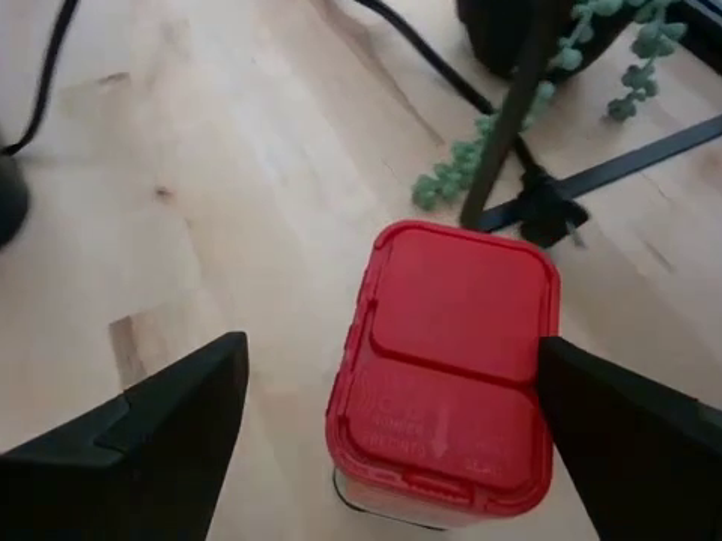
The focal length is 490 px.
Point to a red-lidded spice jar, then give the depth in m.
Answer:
[444,361], 0.103 m

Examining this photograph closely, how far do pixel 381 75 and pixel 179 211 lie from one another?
5.26 inches

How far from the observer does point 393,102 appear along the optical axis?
26.0 centimetres

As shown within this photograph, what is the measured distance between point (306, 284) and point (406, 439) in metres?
0.117

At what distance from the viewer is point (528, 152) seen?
0.229 metres

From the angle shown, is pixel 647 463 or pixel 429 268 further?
pixel 429 268

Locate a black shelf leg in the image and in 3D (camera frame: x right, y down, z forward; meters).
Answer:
[512,137], at (0.053, -0.047, 0.173)

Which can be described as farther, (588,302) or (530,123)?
(530,123)

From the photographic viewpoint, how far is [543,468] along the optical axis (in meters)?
0.096

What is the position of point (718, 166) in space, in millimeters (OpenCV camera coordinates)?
(179, -52, 247)

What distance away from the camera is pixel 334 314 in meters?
0.198

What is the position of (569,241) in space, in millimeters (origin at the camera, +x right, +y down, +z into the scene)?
(93, -13, 221)

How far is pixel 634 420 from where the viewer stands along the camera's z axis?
7.6cm

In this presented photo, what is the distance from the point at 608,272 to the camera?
21.3cm

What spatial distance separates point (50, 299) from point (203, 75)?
5.68 inches

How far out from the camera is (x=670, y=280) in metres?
0.213

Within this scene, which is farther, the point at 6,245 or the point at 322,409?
the point at 6,245

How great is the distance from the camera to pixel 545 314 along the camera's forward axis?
0.112 metres

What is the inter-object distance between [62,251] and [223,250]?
70mm
